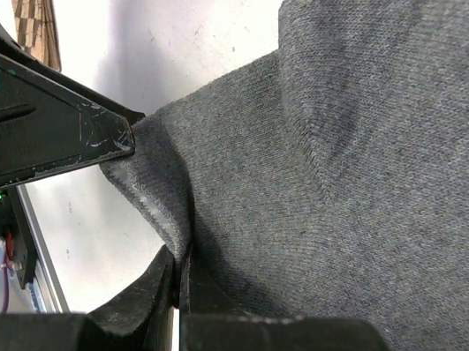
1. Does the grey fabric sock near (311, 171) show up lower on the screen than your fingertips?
no
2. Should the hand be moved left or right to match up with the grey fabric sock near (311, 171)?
right
